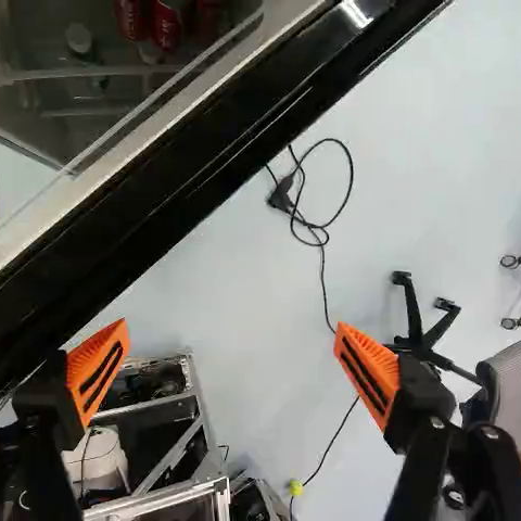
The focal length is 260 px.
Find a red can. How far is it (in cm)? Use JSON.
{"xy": [129, 22], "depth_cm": 37.3}
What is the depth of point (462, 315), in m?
1.403
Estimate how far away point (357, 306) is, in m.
1.188
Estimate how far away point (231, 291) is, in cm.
100.0
